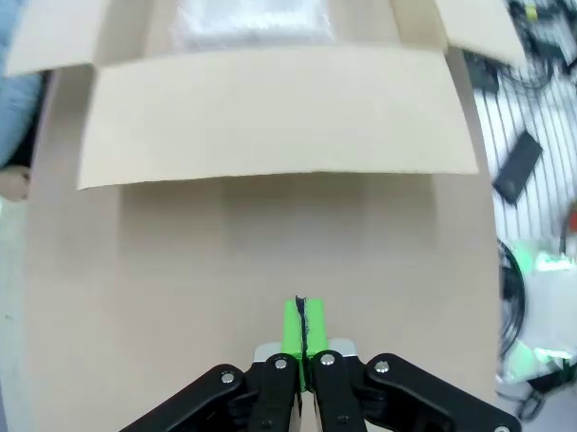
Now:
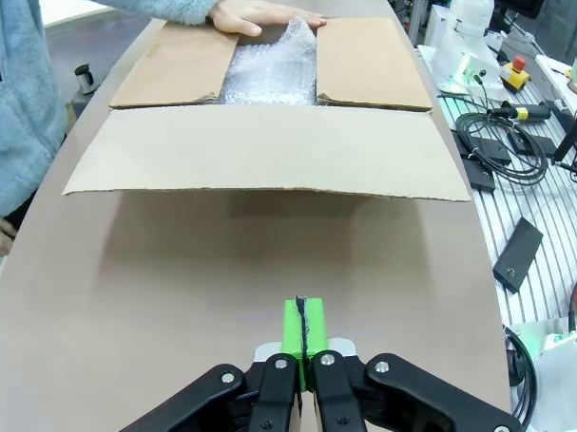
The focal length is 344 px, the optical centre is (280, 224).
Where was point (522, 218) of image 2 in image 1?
[525, 132]
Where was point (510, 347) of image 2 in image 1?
[504, 263]
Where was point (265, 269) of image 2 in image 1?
[278, 210]
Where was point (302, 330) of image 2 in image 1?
on the gripper
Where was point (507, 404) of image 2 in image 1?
[495, 333]
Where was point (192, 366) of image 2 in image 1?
[221, 310]
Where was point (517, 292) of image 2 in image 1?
[514, 205]
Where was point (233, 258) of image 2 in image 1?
[245, 201]
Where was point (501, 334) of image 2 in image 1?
[496, 268]
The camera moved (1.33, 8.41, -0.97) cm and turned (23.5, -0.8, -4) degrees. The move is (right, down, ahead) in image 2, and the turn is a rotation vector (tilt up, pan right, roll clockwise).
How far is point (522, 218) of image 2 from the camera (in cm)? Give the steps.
In image 1: (525, 132)
Lens distortion: too large to triangulate
Depth ~ 53.4 cm
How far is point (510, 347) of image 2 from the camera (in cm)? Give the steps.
In image 1: (504, 263)
Lens distortion: too large to triangulate
Depth ~ 40.4 cm
